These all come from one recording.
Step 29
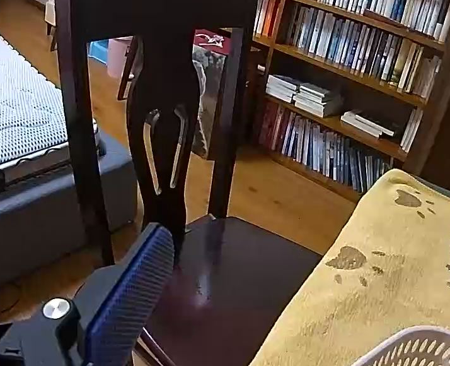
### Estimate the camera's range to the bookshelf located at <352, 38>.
1.60 m.

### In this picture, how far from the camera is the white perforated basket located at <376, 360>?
0.23 m.

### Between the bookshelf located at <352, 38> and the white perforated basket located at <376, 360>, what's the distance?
1.64 m.

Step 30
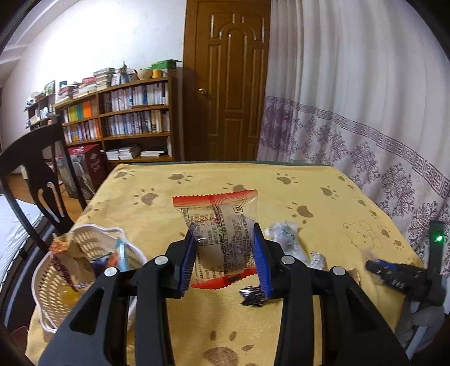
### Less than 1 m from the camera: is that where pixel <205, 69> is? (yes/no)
No.

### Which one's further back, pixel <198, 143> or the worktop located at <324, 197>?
Pixel <198, 143>.

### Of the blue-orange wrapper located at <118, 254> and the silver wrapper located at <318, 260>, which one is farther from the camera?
The silver wrapper.

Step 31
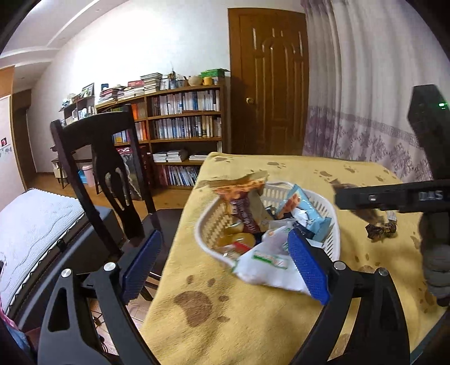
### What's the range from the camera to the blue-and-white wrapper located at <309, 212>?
0.22 m.

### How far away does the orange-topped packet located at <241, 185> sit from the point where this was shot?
0.23 m.

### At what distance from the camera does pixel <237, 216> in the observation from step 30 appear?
0.11 m.

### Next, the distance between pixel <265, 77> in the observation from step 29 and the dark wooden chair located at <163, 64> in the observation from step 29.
1.35 m.

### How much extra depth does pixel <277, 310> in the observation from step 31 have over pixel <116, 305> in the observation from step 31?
0.11 m.

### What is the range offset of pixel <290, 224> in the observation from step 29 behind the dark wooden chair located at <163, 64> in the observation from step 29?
1.01 m.

